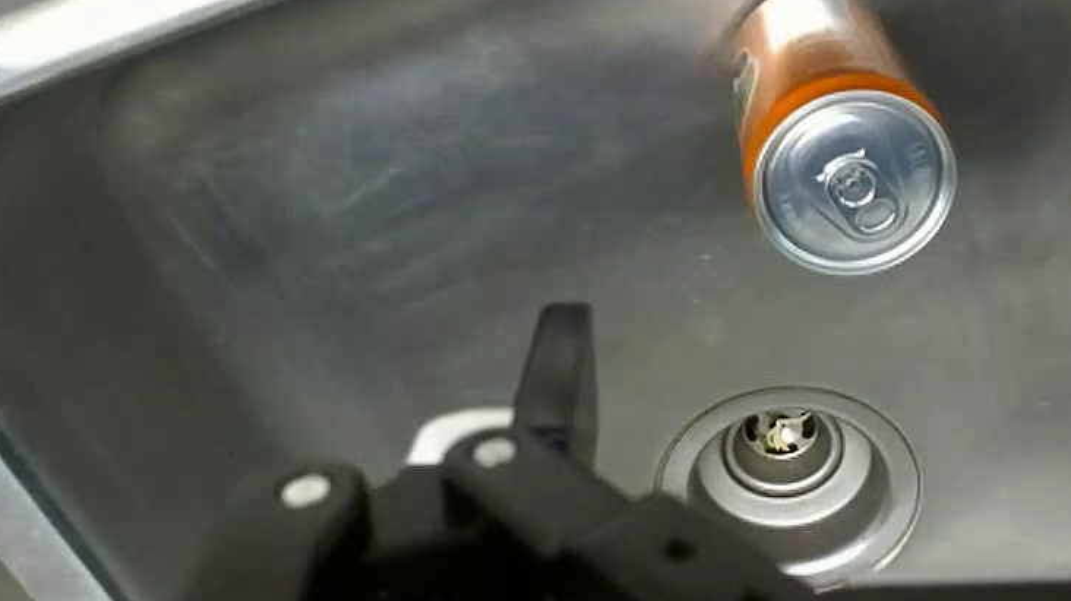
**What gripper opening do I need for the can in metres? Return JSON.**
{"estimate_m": 0.050}

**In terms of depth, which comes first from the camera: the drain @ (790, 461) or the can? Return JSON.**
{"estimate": "can"}

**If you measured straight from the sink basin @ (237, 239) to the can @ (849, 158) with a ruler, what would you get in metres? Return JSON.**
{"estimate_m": 0.237}

